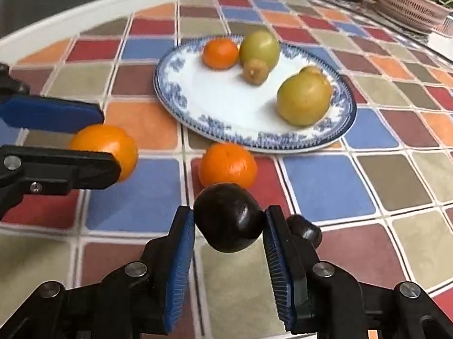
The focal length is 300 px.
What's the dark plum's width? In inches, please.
It's about 1.0 inches across.

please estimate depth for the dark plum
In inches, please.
The depth is 4.3 inches.

